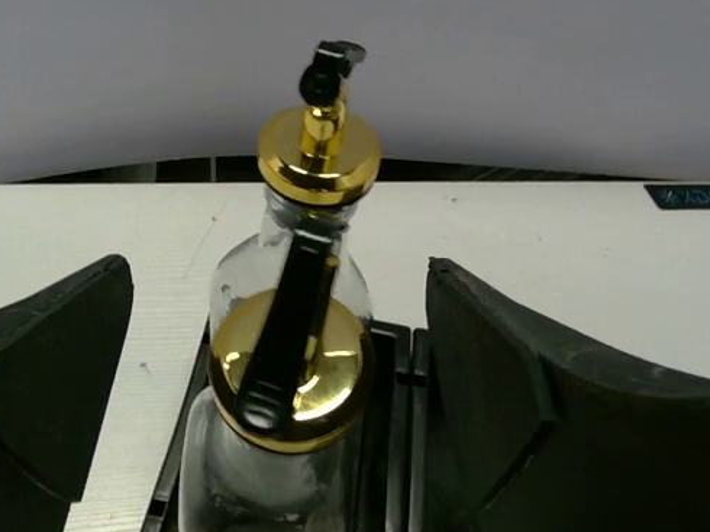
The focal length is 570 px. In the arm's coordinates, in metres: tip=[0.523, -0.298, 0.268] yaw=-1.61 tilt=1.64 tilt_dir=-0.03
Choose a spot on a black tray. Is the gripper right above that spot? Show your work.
Black tray: at (400, 431)
Where the gripper would land: (230, 527)
Error right in the picture: about 0.084 m
Error up in the picture: about 0.029 m
Picture right, in the arm's axes = (cos(yaw), sin(yaw)) = (cos(-1.61), sin(-1.61)) = (-0.039, -0.999)
Picture up, in the arm's axes = (-sin(yaw), cos(yaw)) = (0.999, -0.039)
Move = error right * picture right + error up * picture up = 0.084 * (-0.039, -0.999) + 0.029 * (0.999, -0.039) = (0.026, -0.085) m
New position = tip + move = (0.523, -0.298) + (0.026, -0.085) = (0.549, -0.383) m
Distance to move = sqrt(0.026^2 + (-0.085)^2) = 0.089 m
Lined up (within 0.02 m)? 0.089 >= 0.02, so no
